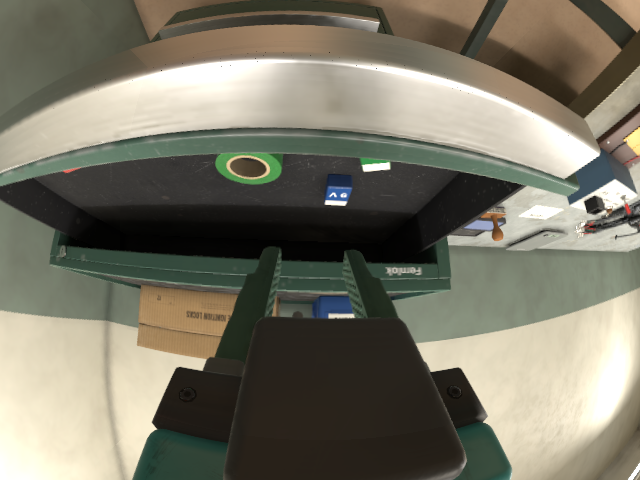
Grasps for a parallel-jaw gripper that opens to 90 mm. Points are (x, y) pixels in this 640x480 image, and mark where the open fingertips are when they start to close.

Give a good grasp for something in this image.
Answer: [[316, 185], [357, 187]]

